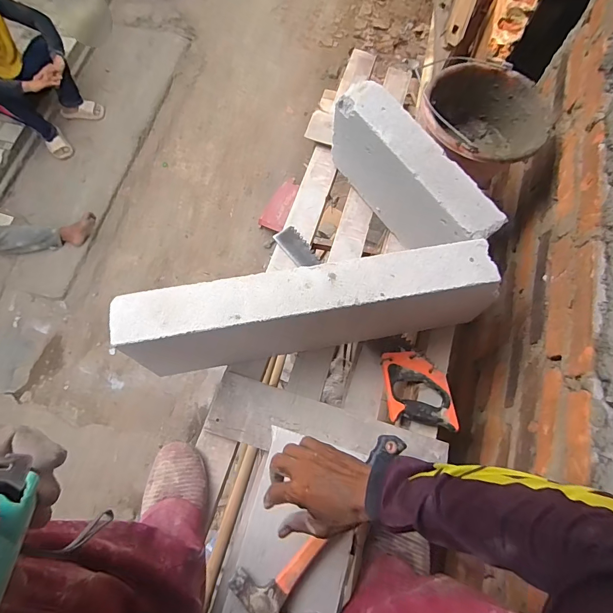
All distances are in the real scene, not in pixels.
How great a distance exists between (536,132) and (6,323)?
281.8cm

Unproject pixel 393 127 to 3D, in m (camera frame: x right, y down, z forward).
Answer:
(0.153, -0.314, 0.668)

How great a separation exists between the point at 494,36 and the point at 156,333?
7.832 feet

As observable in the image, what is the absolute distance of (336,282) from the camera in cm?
55.3

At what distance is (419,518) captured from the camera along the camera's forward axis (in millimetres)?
354

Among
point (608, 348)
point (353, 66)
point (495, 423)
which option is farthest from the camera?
point (353, 66)

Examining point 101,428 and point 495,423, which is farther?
point 101,428

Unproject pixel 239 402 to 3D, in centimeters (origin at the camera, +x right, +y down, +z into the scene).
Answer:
(-11.7, 16.8, 66.7)

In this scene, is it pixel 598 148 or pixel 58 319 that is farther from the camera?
pixel 58 319

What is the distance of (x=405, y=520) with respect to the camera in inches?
13.90

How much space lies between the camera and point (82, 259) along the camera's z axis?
242.8 centimetres

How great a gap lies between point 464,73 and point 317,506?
853 millimetres

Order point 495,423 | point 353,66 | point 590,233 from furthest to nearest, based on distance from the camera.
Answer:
point 353,66
point 495,423
point 590,233

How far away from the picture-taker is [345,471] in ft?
1.38

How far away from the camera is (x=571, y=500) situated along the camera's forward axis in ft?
0.93

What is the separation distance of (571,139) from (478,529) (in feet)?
2.58

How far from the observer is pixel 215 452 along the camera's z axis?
65.5 centimetres

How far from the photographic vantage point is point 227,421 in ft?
2.15

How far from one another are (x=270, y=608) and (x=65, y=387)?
87.35 inches

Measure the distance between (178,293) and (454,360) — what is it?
0.86 meters

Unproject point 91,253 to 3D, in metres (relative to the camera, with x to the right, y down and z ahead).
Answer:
(-1.383, -0.338, 2.446)

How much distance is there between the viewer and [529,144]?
2.491ft

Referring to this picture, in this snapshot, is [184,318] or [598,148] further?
[598,148]
